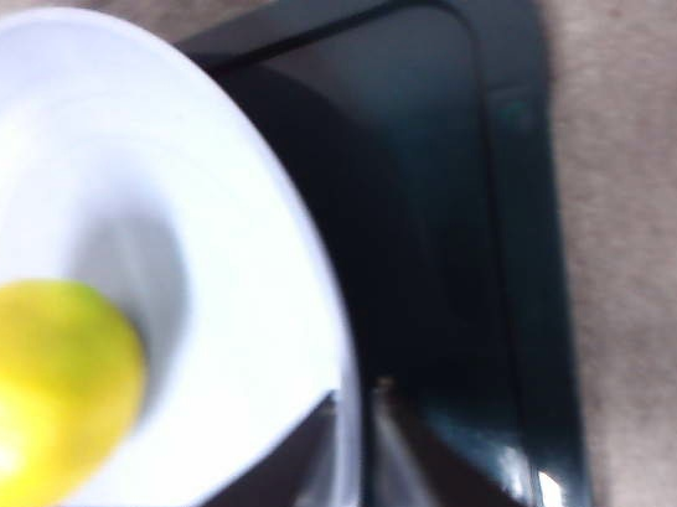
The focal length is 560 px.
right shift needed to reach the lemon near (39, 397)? No.
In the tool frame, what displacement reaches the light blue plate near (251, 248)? 30 mm left, then 29 mm up, then 42 mm forward.
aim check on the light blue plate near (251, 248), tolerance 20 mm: No.
